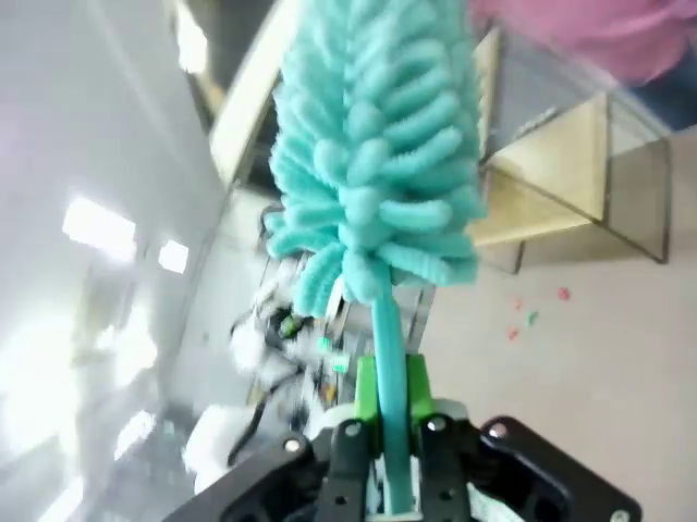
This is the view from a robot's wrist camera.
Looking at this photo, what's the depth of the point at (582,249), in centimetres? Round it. 61
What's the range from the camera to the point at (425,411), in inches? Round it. 4
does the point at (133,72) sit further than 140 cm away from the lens Yes
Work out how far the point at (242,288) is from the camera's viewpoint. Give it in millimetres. 5645
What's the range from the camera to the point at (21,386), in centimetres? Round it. 173
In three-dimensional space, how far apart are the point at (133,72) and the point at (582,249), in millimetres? 2549
